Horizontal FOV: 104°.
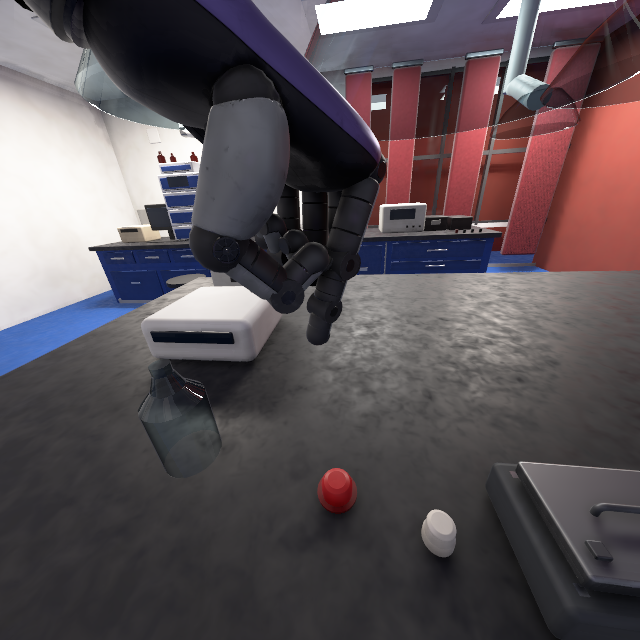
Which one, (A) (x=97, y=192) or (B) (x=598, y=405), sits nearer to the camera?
(B) (x=598, y=405)

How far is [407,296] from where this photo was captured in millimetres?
1254

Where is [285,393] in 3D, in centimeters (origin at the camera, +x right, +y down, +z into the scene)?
(-9.1, 19.5, 66.2)

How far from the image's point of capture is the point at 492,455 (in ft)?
1.564

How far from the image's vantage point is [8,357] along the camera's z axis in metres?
2.729

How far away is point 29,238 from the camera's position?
12.117 ft

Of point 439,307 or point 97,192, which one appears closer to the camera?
point 439,307

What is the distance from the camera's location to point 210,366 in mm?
792

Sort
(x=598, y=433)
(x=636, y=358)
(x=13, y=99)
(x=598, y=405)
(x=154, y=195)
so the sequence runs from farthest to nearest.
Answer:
(x=154, y=195), (x=13, y=99), (x=636, y=358), (x=598, y=405), (x=598, y=433)

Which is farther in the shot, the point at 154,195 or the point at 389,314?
the point at 154,195

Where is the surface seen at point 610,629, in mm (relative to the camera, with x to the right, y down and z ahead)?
(288, 307, 247)

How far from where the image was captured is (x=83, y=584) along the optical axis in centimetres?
34.1

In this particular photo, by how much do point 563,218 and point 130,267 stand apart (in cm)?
710.0

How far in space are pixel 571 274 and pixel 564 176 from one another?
14.468 ft

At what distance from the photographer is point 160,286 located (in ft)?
12.820

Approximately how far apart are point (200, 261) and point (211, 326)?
632 mm

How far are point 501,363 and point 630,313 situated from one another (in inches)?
28.71

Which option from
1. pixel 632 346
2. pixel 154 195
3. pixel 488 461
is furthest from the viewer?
pixel 154 195

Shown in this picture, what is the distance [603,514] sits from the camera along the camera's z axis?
0.981ft

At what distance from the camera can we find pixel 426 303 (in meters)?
1.160

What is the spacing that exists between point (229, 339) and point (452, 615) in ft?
2.240

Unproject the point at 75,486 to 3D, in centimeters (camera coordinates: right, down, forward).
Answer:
(-45.5, 31.0, 46.5)

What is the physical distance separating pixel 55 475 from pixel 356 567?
58.5cm
